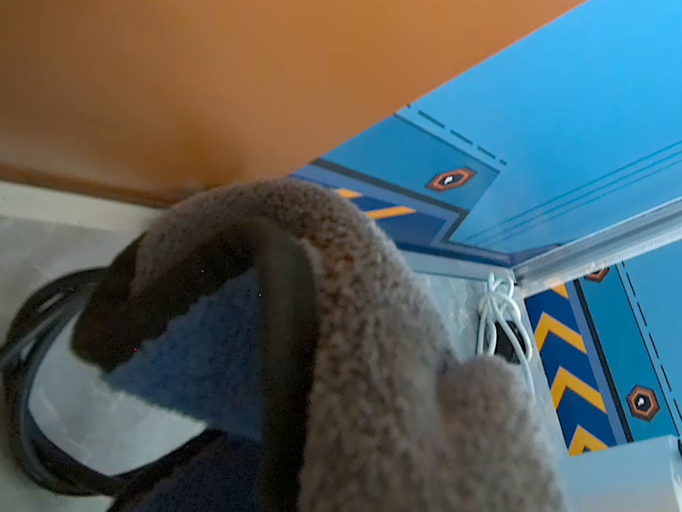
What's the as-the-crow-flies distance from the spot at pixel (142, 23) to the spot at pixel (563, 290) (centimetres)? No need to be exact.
78

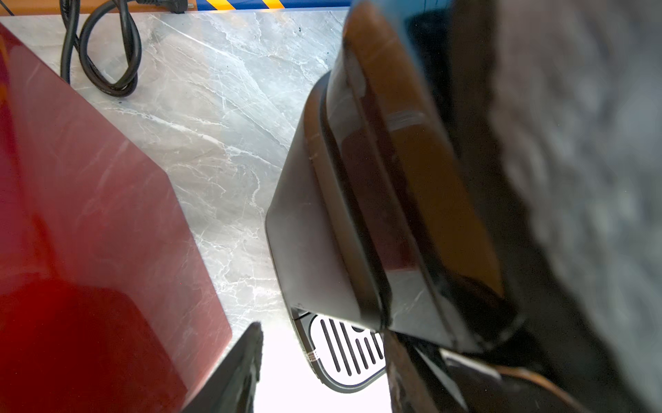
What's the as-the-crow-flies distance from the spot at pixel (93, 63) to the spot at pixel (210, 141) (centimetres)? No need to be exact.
15

